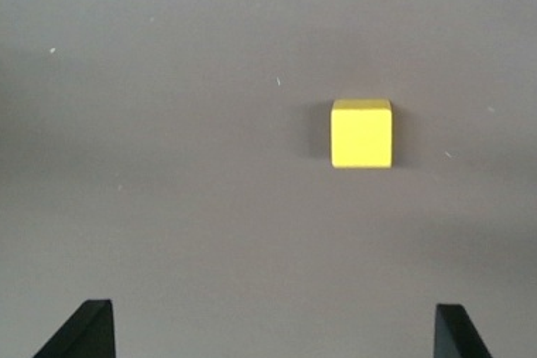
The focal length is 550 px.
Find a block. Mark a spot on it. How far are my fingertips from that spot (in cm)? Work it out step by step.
Where the fingertips would meet: pixel (279, 317), depth ≈ 16.4 cm
Block: pixel (361, 122), depth ≈ 45.5 cm
Ahead = object depth - fingertip depth = 45.5 - 16.4 = 29.1 cm
Right of the fingertips ≈ 4.8 cm
Down from the fingertips ≈ -5.6 cm
Distance = sqrt(ahead^2 + right^2 + down^2) = sqrt(29.1^2 + 4.8^2 + (-5.6)^2) = 30.0 cm
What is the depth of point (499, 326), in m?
0.526
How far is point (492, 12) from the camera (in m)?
0.466
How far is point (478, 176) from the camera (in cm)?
49.8
